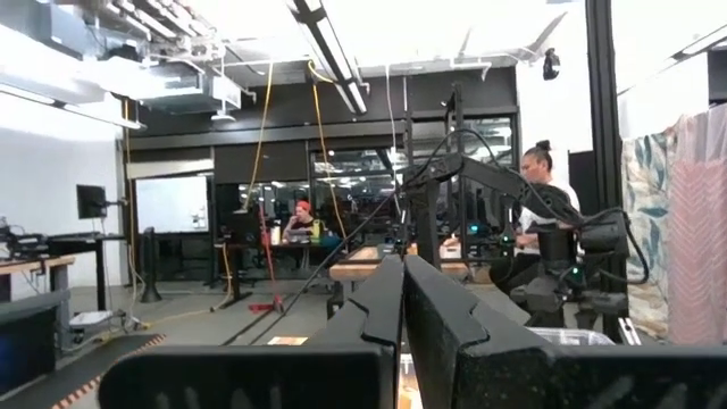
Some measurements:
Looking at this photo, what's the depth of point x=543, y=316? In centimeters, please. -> 62.8cm
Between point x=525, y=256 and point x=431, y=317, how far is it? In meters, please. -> 2.603m
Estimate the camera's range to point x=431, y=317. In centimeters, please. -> 7.3cm
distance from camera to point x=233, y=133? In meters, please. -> 4.859m
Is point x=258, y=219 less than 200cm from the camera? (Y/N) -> N
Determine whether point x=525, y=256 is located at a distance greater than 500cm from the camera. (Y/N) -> N
